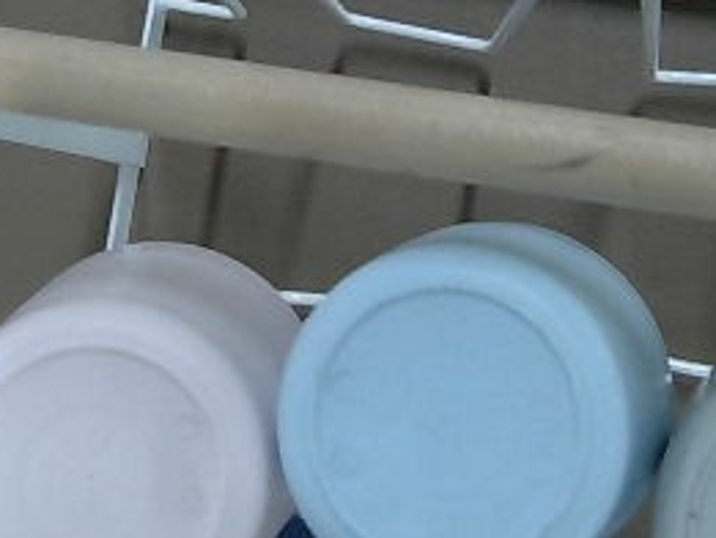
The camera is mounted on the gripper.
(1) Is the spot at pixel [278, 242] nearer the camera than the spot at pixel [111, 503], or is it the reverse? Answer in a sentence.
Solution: Out of the spot at pixel [278, 242] and the spot at pixel [111, 503], closest to the camera is the spot at pixel [111, 503].
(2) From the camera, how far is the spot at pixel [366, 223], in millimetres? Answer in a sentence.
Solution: The distance between the lens and the spot at pixel [366, 223] is 363 mm.
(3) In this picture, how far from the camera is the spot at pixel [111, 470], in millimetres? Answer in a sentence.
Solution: From the viewpoint of this photo, the spot at pixel [111, 470] is 208 mm away.
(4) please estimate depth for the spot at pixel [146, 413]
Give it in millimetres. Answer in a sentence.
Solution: The range from the camera to the spot at pixel [146, 413] is 208 mm.
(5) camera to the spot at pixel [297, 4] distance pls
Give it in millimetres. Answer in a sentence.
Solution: The spot at pixel [297, 4] lies at roughly 365 mm from the camera.
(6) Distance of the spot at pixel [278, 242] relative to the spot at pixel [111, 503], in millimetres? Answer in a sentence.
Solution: The spot at pixel [111, 503] and the spot at pixel [278, 242] are 165 mm apart.
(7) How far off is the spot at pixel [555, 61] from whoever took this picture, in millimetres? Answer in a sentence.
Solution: The z-distance from the camera to the spot at pixel [555, 61] is 357 mm.
